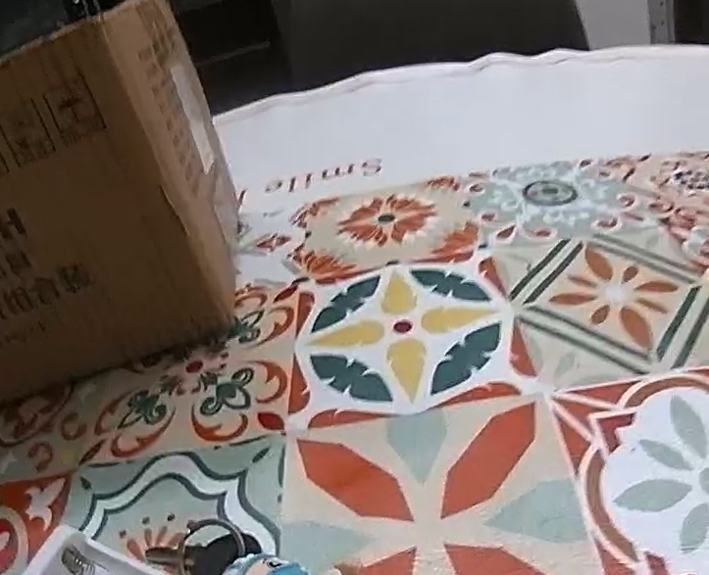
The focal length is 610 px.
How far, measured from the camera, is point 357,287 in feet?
0.896

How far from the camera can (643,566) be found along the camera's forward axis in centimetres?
13.5

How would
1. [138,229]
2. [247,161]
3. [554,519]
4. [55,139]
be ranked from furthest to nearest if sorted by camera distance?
1. [247,161]
2. [138,229]
3. [55,139]
4. [554,519]

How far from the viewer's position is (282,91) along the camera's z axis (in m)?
3.188

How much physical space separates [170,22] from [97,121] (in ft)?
0.396

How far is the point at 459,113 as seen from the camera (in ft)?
1.481

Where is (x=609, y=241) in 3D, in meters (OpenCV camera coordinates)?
(0.118, -0.026, 0.266)

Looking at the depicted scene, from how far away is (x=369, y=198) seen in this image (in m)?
0.350

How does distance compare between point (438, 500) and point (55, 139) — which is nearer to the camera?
point (438, 500)

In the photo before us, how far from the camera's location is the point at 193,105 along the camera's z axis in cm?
29.8

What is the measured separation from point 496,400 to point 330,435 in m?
0.058

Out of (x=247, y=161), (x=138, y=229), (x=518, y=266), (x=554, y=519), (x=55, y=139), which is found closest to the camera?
(x=554, y=519)

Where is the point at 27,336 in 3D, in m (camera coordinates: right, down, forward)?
(-0.146, 0.015, 0.243)

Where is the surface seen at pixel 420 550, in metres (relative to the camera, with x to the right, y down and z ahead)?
(0.019, 0.072, 0.156)

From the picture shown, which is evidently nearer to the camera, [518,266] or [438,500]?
[438,500]

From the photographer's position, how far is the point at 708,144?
346 mm

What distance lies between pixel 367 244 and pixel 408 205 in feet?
0.143

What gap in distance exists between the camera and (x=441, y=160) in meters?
0.377

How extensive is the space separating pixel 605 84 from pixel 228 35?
2944 mm

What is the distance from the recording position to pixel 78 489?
0.204m

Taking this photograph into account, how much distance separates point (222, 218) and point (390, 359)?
125 millimetres

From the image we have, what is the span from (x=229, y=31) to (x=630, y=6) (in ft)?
7.475

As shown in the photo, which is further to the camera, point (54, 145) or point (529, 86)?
point (529, 86)
